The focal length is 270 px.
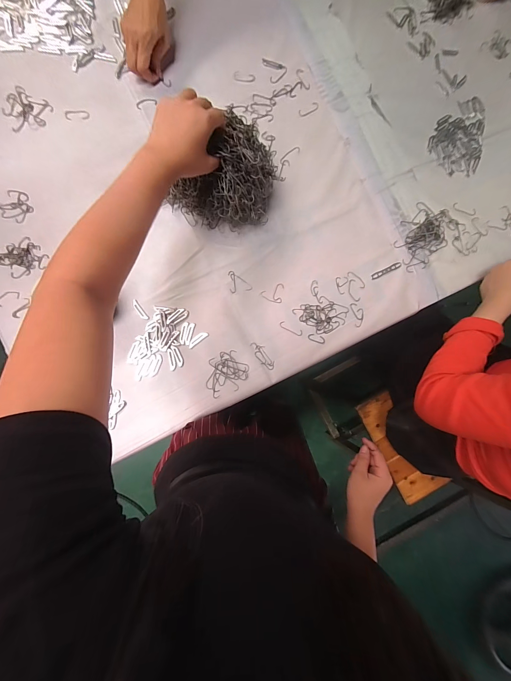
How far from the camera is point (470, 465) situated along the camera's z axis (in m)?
0.483

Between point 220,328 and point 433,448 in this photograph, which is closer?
point 220,328

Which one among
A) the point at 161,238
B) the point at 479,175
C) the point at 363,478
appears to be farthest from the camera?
the point at 479,175

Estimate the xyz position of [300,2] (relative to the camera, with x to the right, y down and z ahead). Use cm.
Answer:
(9.2, -69.6, 56.1)

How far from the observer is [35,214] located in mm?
496

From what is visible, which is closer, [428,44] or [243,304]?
[243,304]

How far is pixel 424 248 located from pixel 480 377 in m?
0.276

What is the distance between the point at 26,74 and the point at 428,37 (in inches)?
31.94

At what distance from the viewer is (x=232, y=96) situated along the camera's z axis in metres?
0.535

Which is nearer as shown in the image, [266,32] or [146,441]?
[146,441]

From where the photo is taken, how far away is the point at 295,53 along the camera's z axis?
552 millimetres

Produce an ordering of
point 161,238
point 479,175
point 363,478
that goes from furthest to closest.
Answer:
point 479,175
point 161,238
point 363,478

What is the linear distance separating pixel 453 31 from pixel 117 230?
2.790 feet

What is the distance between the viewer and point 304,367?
1.665 feet

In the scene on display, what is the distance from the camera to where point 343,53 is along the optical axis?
55.9 cm

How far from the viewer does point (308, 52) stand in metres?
0.554

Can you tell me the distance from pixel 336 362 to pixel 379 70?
88.7 cm

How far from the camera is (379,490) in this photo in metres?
0.430

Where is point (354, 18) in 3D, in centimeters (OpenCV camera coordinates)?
(20.7, -67.4, 57.0)

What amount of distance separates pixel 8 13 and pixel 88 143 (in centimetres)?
30.7

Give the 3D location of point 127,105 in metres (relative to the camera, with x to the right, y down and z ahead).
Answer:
(-0.246, -0.452, 0.524)

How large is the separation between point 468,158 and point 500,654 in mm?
2364

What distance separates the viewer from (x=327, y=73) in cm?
55.5
